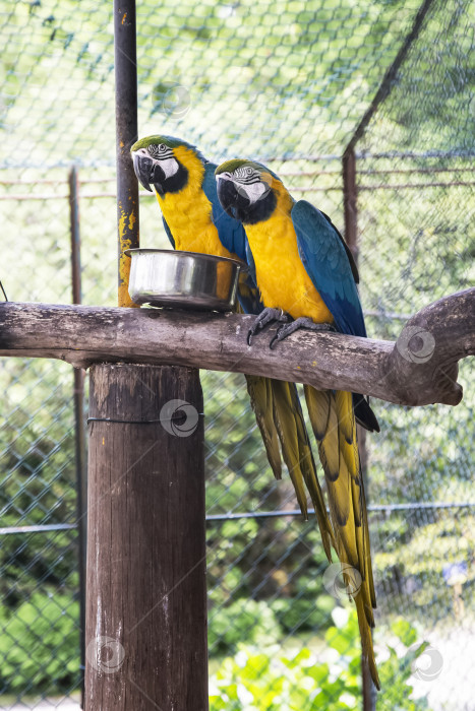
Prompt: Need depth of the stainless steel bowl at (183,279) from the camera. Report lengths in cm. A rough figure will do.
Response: 143 cm

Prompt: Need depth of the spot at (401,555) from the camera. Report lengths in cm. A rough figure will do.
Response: 213 cm

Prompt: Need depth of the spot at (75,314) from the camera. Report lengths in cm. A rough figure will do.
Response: 145 cm

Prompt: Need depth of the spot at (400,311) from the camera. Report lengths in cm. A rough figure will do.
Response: 202 cm

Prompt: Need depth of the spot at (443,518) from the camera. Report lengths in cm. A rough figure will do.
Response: 203 cm

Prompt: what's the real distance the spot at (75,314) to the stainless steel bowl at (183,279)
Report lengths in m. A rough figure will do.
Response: 0.16 m

